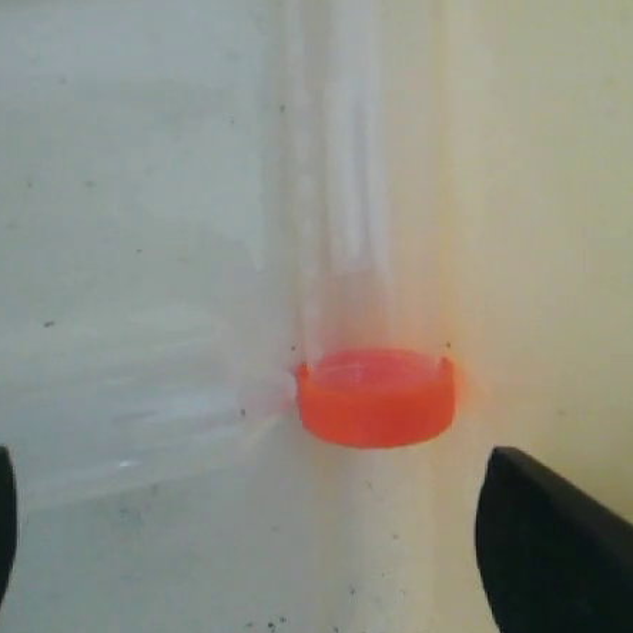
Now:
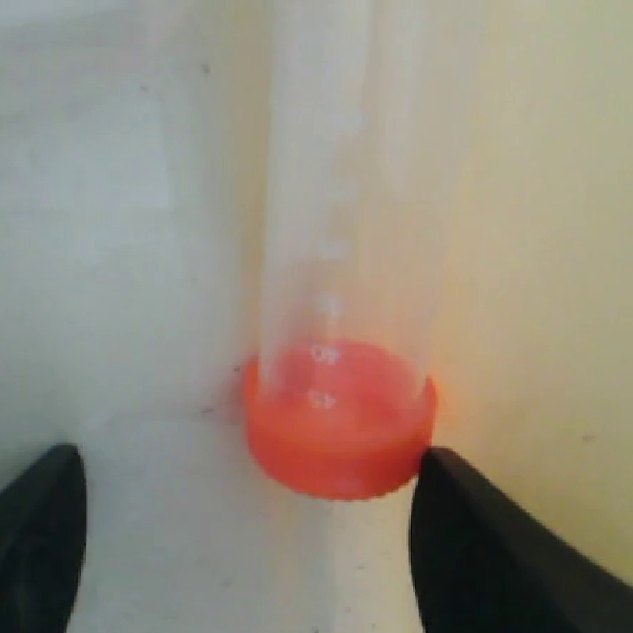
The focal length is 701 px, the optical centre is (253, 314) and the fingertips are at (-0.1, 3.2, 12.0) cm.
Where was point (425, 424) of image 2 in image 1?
[444, 387]
